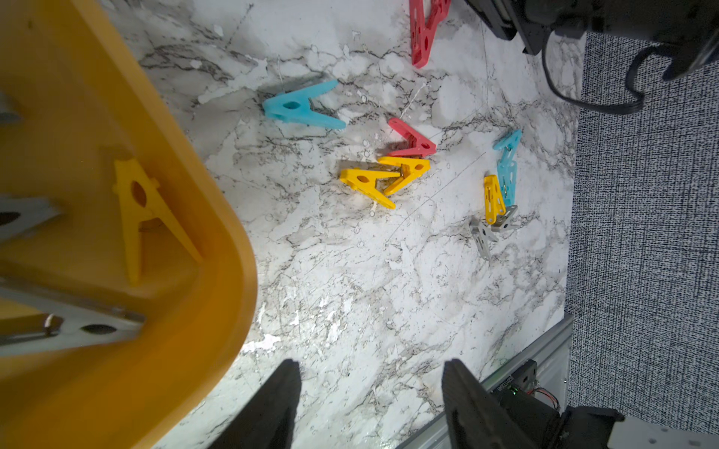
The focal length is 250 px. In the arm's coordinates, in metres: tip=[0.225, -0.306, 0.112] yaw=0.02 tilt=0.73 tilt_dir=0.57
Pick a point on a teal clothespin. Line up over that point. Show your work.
Teal clothespin: at (299, 107)
Where the gripper would land: (280, 294)
Offset right in the picture ≈ 0.013 m
Offset up in the picture ≈ 0.115 m
Picture right, in the arm's axes = (cos(yaw), sin(yaw)) = (cos(0.02), sin(0.02)) = (1.000, 0.020)
Picture up, in the arm's axes = (-sin(yaw), cos(yaw)) = (-0.020, 1.000)
Move = offset right × picture right + offset up × picture up = 0.013 × (1.000, 0.020) + 0.115 × (-0.020, 1.000) = (0.011, 0.115) m
Target = tip + move = (0.225, -0.306) + (0.011, 0.115) = (0.236, -0.191) m
Distance to move = √(0.011² + 0.115²) = 0.116 m
Lined up already (within 0.02 m)? 0.116 ≥ 0.02, so no
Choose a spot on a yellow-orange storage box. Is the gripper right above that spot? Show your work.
Yellow-orange storage box: at (233, 248)
Where the gripper would land: (280, 294)
Offset right in the picture ≈ -0.037 m
Offset up in the picture ≈ 0.043 m
Picture right, in the arm's axes = (cos(yaw), sin(yaw)) = (cos(0.02), sin(0.02)) = (1.000, 0.020)
Picture up, in the arm's axes = (-sin(yaw), cos(yaw)) = (-0.020, 1.000)
Move = offset right × picture right + offset up × picture up = -0.037 × (1.000, 0.020) + 0.043 × (-0.020, 1.000) = (-0.038, 0.042) m
Target = tip + move = (0.225, -0.306) + (-0.038, 0.042) = (0.187, -0.264) m
Distance to move = √((-0.038)² + 0.042²) = 0.057 m
Lined up (within 0.02 m)? 0.057 ≥ 0.02, so no
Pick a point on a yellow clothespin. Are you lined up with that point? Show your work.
Yellow clothespin: at (138, 205)
Where the gripper would land: (280, 294)
Offset right in the picture ≈ -0.067 m
Offset up in the picture ≈ 0.058 m
Picture right, in the arm's axes = (cos(yaw), sin(yaw)) = (cos(0.02), sin(0.02)) = (1.000, 0.020)
Picture up, in the arm's axes = (-sin(yaw), cos(yaw)) = (-0.020, 1.000)
Move = offset right × picture right + offset up × picture up = -0.067 × (1.000, 0.020) + 0.058 × (-0.020, 1.000) = (-0.068, 0.057) m
Target = tip + move = (0.225, -0.306) + (-0.068, 0.057) = (0.157, -0.249) m
Distance to move = √((-0.068)² + 0.057²) = 0.089 m
Lined up (within 0.02 m)? 0.089 ≥ 0.02, so no
